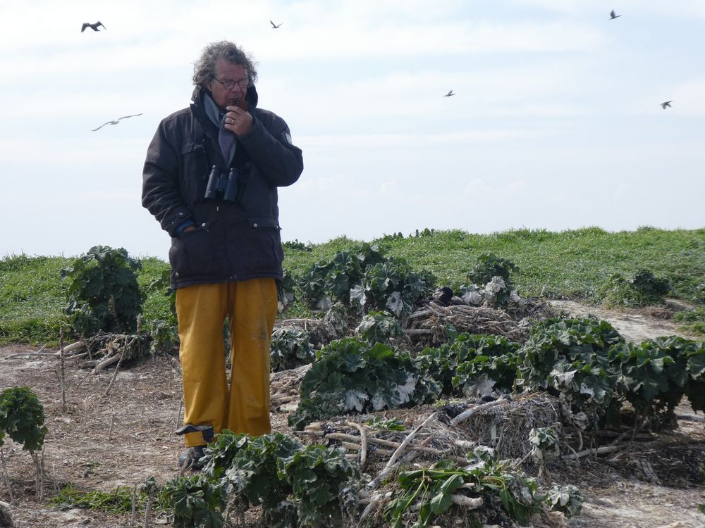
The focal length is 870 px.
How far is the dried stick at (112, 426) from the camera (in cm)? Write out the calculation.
Endpoints: (114, 409), (109, 440)
Actual size ≈ 21.0 cm
Apparent size = √((114 − 109)² + (440 − 409)²) = 31 px
Distance from the camera = focal length × actual size / apparent size = 870 × 21.0 / 31 = 589.4 cm
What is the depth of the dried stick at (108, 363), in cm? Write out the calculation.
Endpoints: (91, 372), (122, 354)
Actual size ≈ 30.8 cm
Apparent size = √((122 − 91)² + (372 − 354)²) = 36 px
Distance from the camera = focal length × actual size / apparent size = 870 × 30.8 / 36 = 744.3 cm
